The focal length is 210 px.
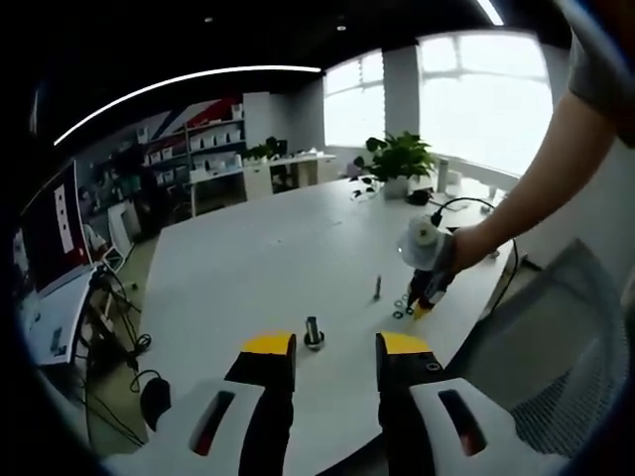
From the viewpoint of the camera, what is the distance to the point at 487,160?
5.683ft

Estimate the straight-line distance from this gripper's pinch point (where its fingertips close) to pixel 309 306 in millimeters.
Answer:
304

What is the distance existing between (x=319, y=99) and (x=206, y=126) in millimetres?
3018

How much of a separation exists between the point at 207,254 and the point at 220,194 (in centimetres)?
447.6

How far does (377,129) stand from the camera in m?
3.076

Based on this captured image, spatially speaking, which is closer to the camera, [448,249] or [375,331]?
[448,249]

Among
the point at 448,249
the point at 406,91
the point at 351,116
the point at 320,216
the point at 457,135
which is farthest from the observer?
the point at 351,116

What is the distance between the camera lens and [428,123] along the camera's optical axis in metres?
2.181

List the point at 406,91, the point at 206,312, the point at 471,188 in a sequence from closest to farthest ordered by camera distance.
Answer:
the point at 206,312 < the point at 471,188 < the point at 406,91

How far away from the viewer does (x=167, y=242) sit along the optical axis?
2.375 ft

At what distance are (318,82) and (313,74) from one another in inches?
16.30

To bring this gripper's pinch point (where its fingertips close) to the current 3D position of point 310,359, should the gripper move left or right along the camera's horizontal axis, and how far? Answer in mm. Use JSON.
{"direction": "left", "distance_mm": 34}

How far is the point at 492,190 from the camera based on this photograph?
1164mm

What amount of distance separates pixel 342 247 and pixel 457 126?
92.23 inches

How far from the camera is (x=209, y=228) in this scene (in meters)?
0.826

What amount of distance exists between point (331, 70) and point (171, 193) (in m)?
4.606

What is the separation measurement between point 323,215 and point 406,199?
46.6 centimetres

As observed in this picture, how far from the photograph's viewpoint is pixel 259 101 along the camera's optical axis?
4.621 m

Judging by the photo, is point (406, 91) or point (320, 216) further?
point (406, 91)

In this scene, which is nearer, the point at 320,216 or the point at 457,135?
the point at 320,216

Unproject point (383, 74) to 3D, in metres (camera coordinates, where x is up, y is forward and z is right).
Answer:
(2.472, 2.326, 0.754)

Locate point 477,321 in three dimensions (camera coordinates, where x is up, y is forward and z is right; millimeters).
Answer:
(-165, 338, 301)

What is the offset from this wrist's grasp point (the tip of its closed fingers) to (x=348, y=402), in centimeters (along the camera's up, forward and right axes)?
(-17.5, 11.0, 2.6)

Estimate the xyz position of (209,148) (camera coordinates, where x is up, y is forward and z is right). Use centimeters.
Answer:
(242.9, 439.9, -317.6)

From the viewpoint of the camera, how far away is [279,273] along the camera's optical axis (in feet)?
1.717

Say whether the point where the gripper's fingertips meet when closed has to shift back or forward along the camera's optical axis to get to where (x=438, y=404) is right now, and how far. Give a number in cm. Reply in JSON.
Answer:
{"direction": "back", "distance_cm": 7.7}

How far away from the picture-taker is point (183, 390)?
219 millimetres
